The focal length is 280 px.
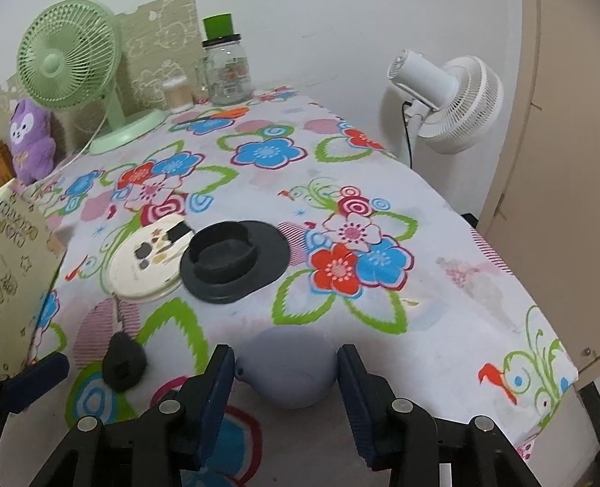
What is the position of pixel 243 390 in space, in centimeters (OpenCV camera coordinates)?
(-2.6, 6.9, 11.9)

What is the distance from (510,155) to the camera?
0.862 m

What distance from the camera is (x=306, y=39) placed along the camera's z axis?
552 mm

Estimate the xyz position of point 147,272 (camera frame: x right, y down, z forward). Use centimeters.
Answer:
(-10.1, 1.7, 16.9)

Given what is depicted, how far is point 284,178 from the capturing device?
0.834ft

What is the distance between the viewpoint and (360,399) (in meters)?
0.078

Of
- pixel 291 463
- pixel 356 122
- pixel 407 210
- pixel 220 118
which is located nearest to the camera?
pixel 291 463

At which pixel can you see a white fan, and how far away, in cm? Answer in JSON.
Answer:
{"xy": [448, 99], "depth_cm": 53.4}

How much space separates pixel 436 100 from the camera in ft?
1.802

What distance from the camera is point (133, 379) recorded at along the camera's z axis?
0.120 metres

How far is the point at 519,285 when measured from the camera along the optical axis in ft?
0.502

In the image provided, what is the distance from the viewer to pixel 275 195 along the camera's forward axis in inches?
9.22

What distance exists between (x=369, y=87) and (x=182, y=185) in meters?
0.634

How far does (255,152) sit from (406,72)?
0.453m

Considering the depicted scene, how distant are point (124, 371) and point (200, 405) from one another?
0.286 ft

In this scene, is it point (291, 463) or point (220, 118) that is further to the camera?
point (220, 118)

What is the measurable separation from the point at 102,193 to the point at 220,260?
0.237 m

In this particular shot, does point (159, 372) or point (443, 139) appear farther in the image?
point (443, 139)

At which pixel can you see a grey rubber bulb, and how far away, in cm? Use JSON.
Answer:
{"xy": [287, 366], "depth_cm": 10.8}
